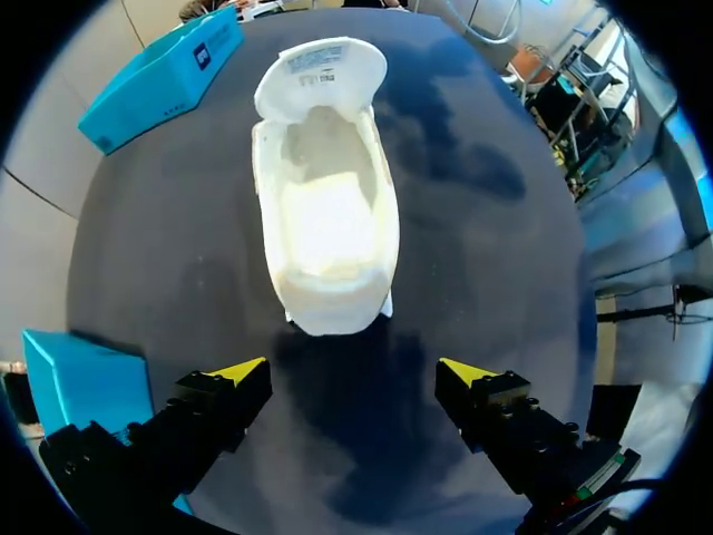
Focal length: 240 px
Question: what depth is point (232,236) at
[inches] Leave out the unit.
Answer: 8.7

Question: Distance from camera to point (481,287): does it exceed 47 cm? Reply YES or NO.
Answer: NO

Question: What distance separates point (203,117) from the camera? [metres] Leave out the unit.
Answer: 0.263

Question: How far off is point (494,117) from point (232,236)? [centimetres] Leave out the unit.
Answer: 43.2

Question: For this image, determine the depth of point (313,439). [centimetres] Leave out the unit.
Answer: 18.4

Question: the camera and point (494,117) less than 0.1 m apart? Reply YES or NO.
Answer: NO

